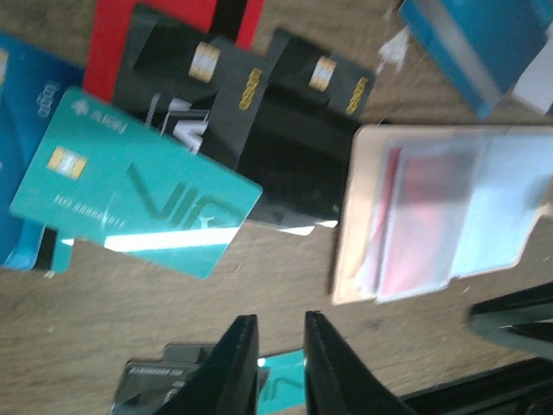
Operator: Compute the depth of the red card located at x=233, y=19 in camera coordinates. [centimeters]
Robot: 12.8 cm.
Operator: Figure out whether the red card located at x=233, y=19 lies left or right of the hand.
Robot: Left.
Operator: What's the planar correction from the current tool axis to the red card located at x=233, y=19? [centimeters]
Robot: 1.8 cm to the left; 8.4 cm up.
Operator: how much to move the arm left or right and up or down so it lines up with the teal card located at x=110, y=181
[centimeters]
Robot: 6.9 cm to the left; 2.5 cm up.
